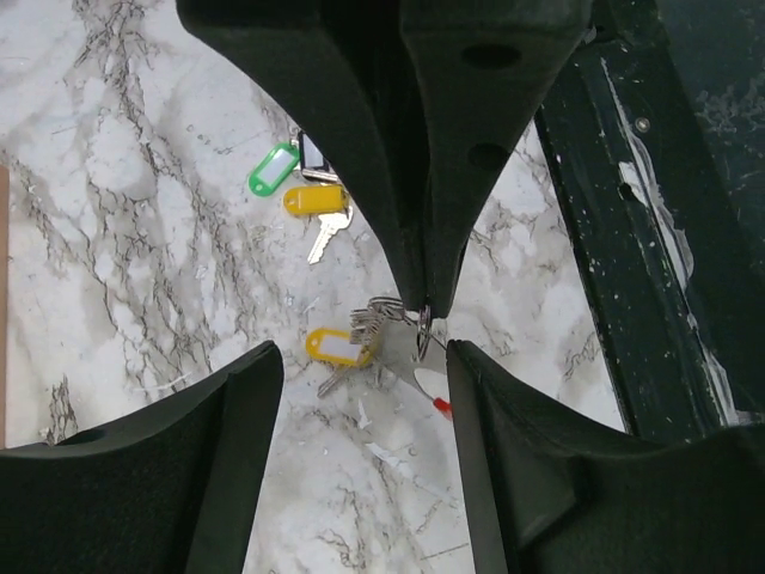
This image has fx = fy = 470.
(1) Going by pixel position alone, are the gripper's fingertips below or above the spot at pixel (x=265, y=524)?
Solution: above
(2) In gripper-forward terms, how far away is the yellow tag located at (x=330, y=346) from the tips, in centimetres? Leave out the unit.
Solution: 10.0
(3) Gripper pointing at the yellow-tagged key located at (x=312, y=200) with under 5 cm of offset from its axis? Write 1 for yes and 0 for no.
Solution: 0
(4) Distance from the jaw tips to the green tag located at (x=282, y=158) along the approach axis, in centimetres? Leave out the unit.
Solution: 23.0
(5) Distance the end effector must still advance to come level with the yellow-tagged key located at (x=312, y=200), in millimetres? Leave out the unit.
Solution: 197
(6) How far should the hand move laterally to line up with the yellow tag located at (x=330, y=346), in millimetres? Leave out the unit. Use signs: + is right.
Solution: -31
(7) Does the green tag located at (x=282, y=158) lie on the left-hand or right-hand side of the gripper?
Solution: left
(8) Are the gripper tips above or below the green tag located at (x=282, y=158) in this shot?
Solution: below
